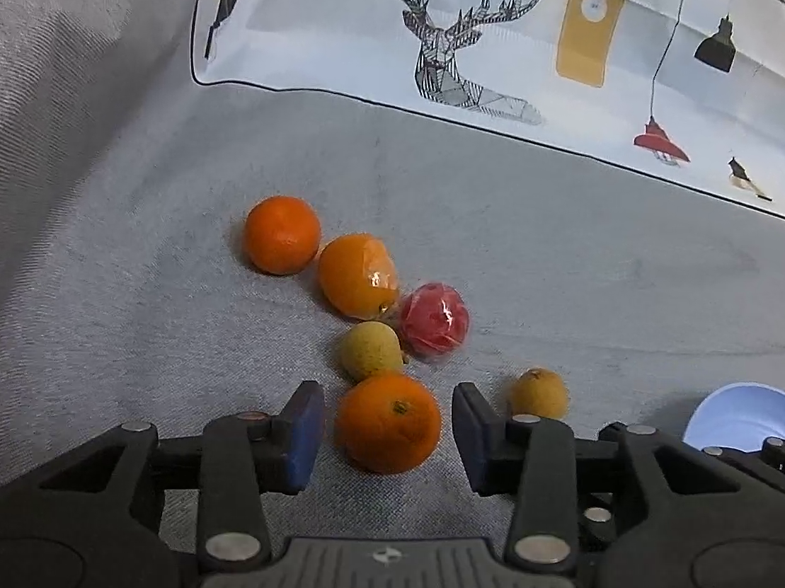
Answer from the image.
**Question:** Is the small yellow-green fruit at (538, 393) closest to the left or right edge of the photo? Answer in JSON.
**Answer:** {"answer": "right"}

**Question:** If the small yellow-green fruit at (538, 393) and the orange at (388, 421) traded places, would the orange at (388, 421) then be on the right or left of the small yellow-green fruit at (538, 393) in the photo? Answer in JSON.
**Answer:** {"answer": "right"}

